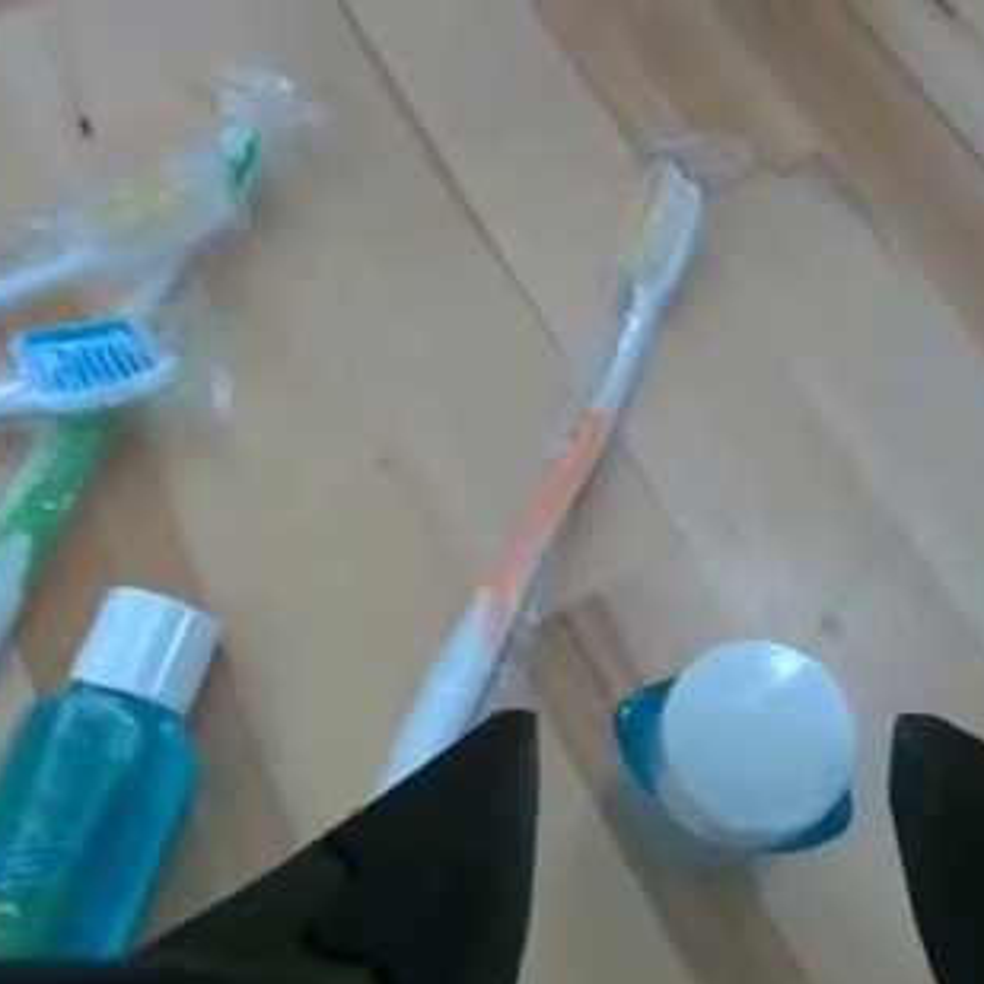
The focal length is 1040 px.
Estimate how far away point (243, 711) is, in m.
0.207
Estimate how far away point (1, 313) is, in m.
0.231
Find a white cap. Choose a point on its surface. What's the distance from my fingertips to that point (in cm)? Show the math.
Where the fingertips would meet: at (720, 752), depth: about 10.9 cm
White cap: at (148, 651), depth: about 19.5 cm
Forward = object depth - fingertip depth = 19.5 - 10.9 = 8.6 cm
Right of the fingertips: about -10.0 cm
Down from the fingertips: about -0.4 cm
Distance = sqrt(forward^2 + right^2 + down^2) = sqrt(8.6^2 + (-10.0)^2 + (-0.4)^2) = 13.2 cm
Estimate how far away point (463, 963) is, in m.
0.076
